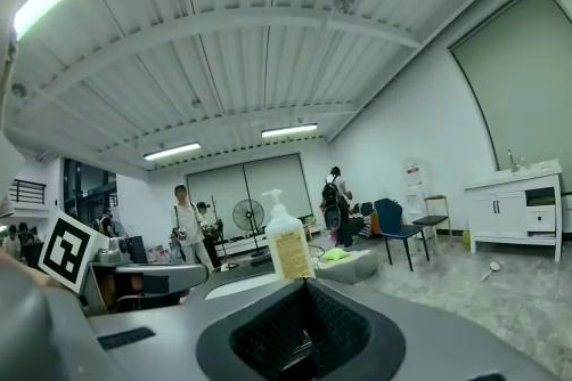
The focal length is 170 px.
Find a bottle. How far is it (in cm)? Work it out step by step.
Position in the image: (288, 246)
Edges: (267, 239), (304, 231)
Size in the image = √((304 − 267)² + (239 − 231)²) = 38 px
Real size ≈ 9.7 cm
Distance = focal length × real size ÷ size in the image = 170 × 9.7 ÷ 38 = 43.4 cm
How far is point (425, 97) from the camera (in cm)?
212.4
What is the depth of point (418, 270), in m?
1.622
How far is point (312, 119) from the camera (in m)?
3.928
